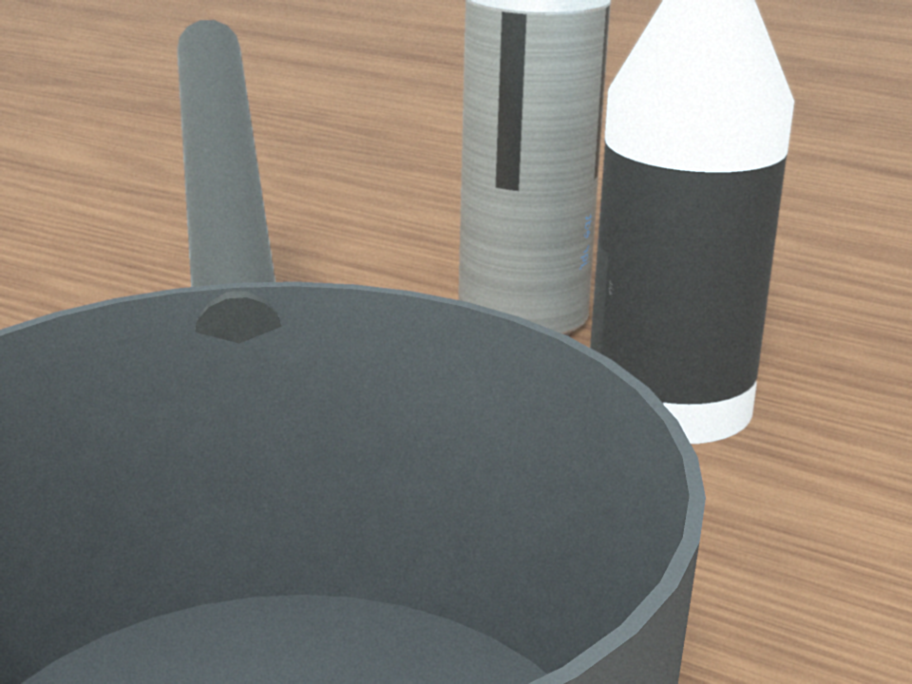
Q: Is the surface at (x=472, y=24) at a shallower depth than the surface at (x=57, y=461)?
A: No
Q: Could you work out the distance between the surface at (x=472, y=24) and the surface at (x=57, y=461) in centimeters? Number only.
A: 23.8
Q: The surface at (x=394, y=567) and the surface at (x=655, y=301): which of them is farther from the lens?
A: surface at (x=655, y=301)
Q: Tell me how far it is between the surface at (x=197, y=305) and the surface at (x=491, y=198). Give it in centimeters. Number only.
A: 19.4
